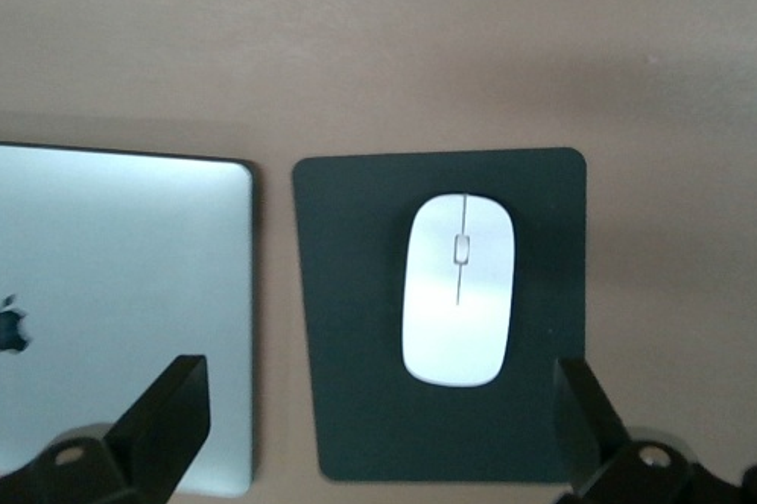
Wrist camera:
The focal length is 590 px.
the mouse at <459, 280> forward separation from the gripper tips along the approach axis	0.152 metres
lateral gap from the jaws to the mouse at <459, 280>	0.032 metres right
the silver laptop at <84, 269> left or right of hand	Left
